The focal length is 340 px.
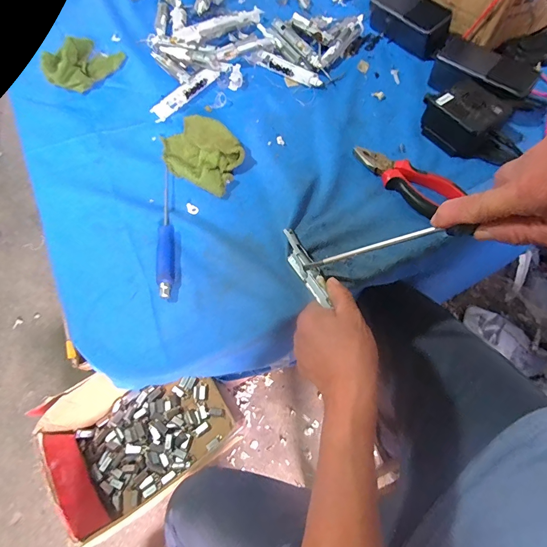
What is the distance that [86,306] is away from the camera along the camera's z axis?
38.0 centimetres

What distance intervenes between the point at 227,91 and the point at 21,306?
0.973m

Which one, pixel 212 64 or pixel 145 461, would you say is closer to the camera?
pixel 212 64

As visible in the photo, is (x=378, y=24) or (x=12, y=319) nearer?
(x=378, y=24)

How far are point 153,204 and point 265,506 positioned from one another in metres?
0.405

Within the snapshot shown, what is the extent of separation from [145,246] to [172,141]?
175 mm

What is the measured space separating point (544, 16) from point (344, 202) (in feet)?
1.382

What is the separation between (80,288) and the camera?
392mm

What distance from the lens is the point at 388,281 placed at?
46.5 centimetres

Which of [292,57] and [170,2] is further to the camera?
[170,2]

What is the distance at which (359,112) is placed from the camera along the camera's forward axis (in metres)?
0.498

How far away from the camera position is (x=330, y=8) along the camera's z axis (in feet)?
2.020

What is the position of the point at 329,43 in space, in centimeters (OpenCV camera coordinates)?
(8.8, -36.3, 54.2)

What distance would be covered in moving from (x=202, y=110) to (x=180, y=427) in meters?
0.755

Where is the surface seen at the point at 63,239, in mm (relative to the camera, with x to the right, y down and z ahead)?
(-259, -41, 424)

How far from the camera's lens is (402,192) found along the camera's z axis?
42.9cm

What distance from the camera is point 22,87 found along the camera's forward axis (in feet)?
1.847

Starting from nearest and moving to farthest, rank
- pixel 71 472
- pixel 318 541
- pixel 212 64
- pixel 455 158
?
pixel 318 541, pixel 455 158, pixel 212 64, pixel 71 472

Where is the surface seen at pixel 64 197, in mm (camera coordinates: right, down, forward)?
(-275, -100, 451)

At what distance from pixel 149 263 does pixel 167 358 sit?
11.5 cm

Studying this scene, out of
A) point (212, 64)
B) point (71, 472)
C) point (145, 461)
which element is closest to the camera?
point (212, 64)

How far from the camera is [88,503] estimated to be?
0.756 metres

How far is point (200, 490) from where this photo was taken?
44.3 cm
